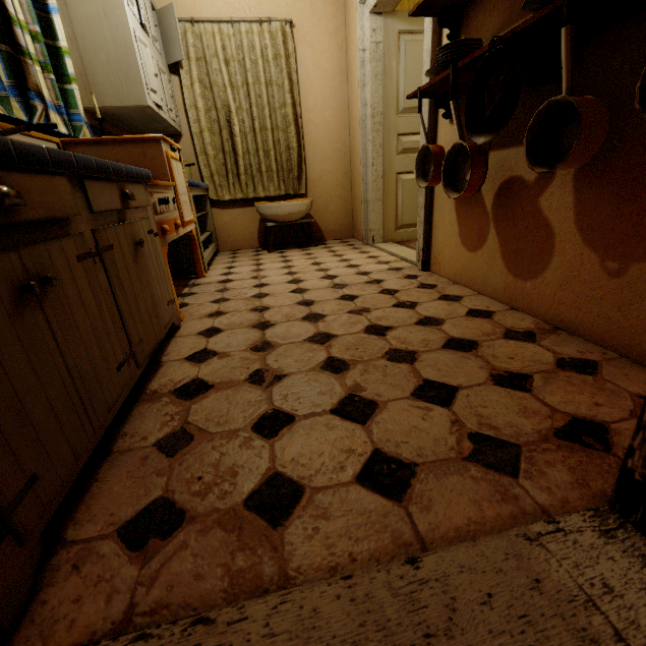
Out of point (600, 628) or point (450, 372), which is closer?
point (600, 628)

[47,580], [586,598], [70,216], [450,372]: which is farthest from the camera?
[450,372]

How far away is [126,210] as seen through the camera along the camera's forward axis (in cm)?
132

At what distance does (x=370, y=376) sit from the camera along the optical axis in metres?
1.22

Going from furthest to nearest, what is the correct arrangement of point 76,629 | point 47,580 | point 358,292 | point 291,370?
point 358,292 > point 291,370 > point 47,580 > point 76,629

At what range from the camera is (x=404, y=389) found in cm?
114

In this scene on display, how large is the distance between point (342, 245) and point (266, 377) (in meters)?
2.99

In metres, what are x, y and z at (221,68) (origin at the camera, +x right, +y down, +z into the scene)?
(-1.09, -2.72, 3.48)

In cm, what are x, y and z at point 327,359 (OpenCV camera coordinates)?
(2, 15, 137)

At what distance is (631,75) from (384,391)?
133cm

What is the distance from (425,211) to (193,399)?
2064 millimetres

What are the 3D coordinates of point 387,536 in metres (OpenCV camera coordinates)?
(0.13, 0.44, 0.67)

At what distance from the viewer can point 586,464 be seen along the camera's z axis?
794mm

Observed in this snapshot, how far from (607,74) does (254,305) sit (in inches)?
74.6

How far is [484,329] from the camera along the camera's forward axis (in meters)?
1.53

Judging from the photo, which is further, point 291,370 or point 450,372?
point 291,370

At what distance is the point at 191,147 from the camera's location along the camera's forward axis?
3787mm

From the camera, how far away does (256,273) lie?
9.69 ft

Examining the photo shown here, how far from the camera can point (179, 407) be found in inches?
44.7

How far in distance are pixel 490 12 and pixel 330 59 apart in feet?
8.87

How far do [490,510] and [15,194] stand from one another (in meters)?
1.17

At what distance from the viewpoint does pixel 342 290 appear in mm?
2269

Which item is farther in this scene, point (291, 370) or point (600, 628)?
point (291, 370)
